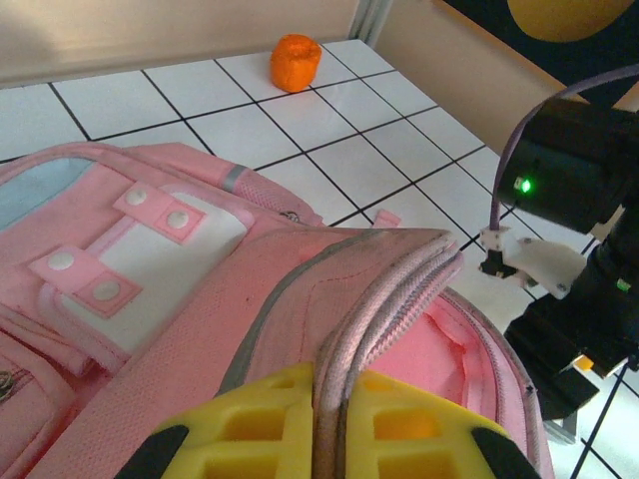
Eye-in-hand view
Operator: I'd like to know which is nearer the camera: pixel (368,133) or pixel (205,250). Return JSON.
Robot: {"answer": "pixel (205,250)"}
Operator: How far off is pixel (194,215) from whoever took this picture? Report lengths in centimeters. No need to be exact. Return JSON.
Robot: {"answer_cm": 27}
Operator: How far does the camera sit from pixel (43,205)? Report lengths in centimeters. No need to be exact. Return JSON.
Robot: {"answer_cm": 26}
Operator: Any idea how far pixel (43,205) is from pixel (194,215)? Report lengths in centimeters. No need to be exact. Return JSON.
Robot: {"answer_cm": 10}
Operator: What is the true 3D distance from pixel (205,250) to pixel (488,163)? Report lengths in centimeters. No need to be exact. Return JSON.
Robot: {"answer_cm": 47}
Operator: Give the 3D distance separating pixel (491,31) and pixel (368,133). Report lengths in centimeters. No need to be exact. Return JSON.
Robot: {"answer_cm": 27}
Operator: Estimate depth: pixel (488,163). Report lengths in centimeters. No need to be exact. Return JSON.
Robot: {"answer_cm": 58}
Operator: Which is further into the scene, pixel (491,31) or pixel (422,434)? Return JSON.
Robot: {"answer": "pixel (491,31)"}
